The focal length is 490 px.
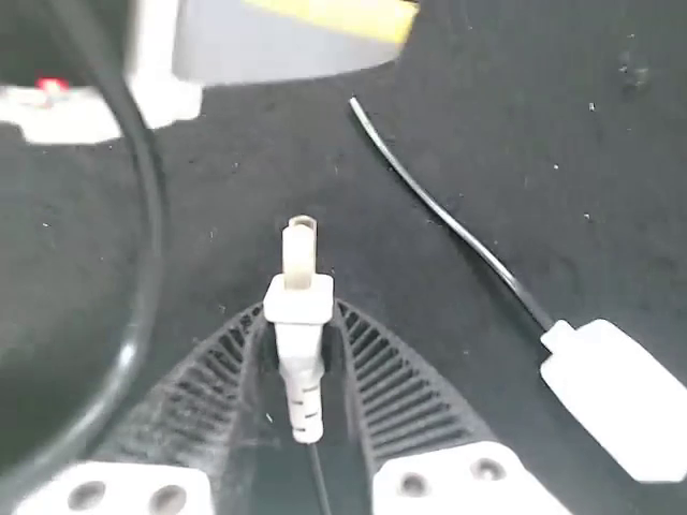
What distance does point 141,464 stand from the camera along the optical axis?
0.077m

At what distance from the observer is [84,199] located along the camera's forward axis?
0.669 ft

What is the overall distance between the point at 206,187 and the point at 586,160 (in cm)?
16.9

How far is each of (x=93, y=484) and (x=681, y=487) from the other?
0.188m

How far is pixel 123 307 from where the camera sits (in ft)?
0.608

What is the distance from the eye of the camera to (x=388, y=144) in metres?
0.220

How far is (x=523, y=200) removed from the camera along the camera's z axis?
211 mm

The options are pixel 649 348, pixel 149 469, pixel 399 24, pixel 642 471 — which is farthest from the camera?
pixel 649 348

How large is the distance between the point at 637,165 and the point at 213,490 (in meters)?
0.226

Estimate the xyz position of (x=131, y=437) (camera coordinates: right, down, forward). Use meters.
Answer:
(-0.035, 0.031, 0.082)

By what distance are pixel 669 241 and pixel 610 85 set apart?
8.5 centimetres

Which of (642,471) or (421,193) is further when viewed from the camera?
(421,193)

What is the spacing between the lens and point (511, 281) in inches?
7.55

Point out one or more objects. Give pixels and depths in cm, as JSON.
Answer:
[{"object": "white two-prong plug", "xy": [297, 274], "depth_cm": 11.4}]

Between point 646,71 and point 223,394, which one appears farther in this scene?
point 646,71

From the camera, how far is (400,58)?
242mm

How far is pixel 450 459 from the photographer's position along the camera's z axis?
7.8 centimetres

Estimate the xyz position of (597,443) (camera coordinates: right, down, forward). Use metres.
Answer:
(0.091, 0.068, 0.172)
